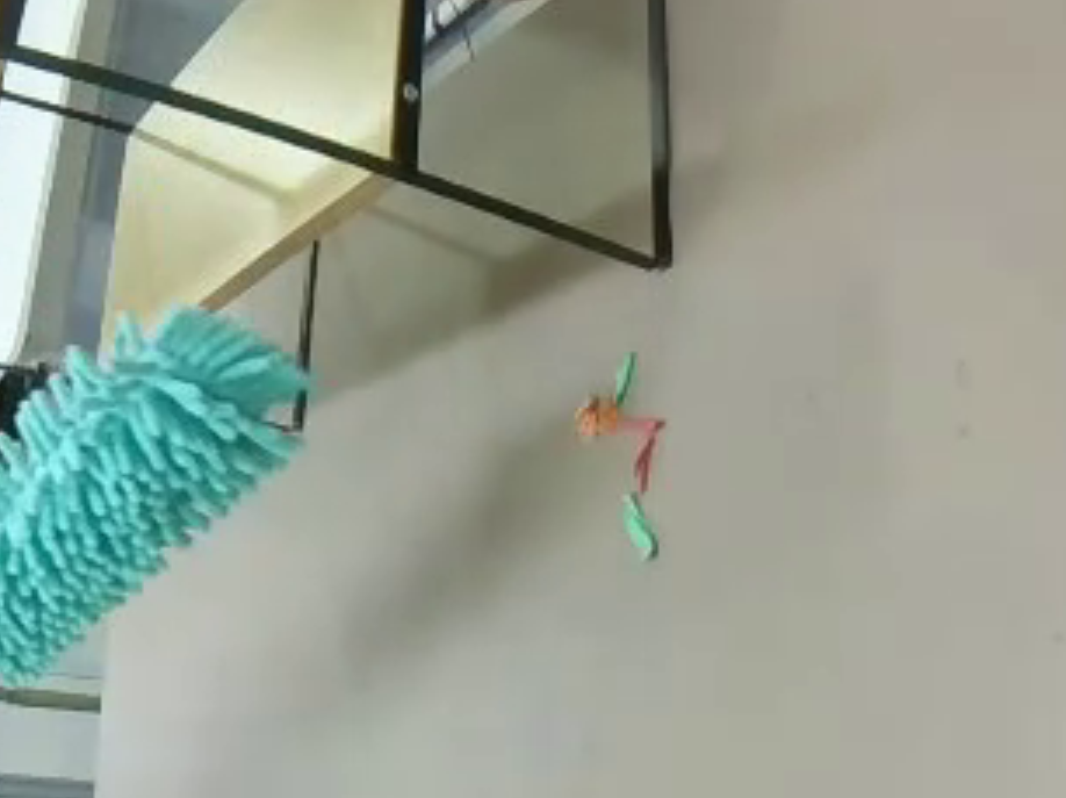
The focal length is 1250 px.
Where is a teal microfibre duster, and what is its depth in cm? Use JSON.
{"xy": [151, 440], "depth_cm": 55.9}
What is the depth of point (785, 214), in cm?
53.2
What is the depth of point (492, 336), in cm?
72.6
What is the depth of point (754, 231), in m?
0.549
